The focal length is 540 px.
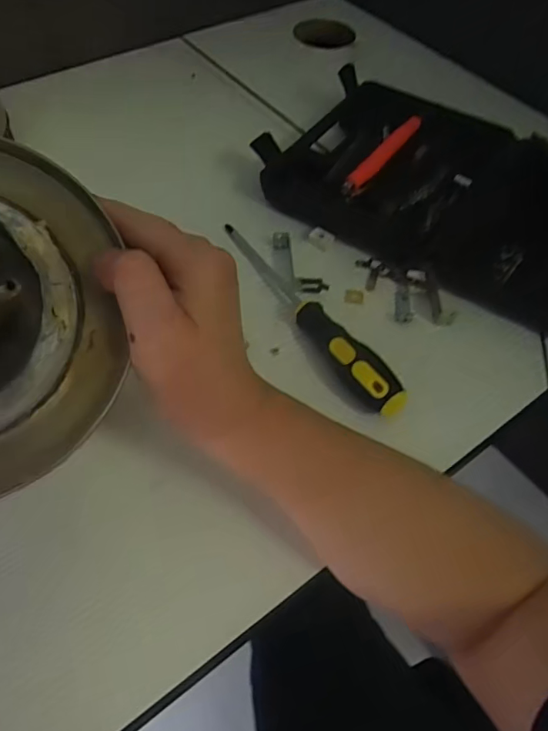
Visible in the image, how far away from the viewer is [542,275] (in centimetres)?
44.9

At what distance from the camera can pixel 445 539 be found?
296 millimetres

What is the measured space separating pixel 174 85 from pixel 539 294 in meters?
0.45

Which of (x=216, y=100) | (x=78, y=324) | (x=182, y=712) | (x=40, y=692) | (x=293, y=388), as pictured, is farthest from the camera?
(x=182, y=712)

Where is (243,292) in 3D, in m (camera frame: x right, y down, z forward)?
(-0.024, -0.059, 0.433)

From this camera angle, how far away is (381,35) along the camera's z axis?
68.1 centimetres

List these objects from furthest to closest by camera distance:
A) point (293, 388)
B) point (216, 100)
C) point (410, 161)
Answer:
point (216, 100) > point (410, 161) > point (293, 388)

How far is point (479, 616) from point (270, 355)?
8.40 inches

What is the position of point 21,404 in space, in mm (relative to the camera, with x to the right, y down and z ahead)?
(-98, 15, 208)

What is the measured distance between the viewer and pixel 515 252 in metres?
0.46

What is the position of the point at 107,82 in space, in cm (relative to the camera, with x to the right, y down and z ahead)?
(-18.7, -31.8, 60.6)

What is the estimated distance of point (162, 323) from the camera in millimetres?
213

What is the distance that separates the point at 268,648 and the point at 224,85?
0.63 metres

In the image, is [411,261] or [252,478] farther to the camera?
[411,261]

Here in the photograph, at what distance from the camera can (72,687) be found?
31.0cm

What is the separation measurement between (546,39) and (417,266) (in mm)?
291

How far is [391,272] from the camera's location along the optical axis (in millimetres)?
449

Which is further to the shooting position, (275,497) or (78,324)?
(275,497)

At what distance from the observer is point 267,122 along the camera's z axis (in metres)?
0.56

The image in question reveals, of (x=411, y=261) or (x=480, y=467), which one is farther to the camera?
(x=480, y=467)

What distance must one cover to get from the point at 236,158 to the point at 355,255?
0.537 ft

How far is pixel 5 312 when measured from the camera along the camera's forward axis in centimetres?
22.1

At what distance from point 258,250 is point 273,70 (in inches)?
11.88
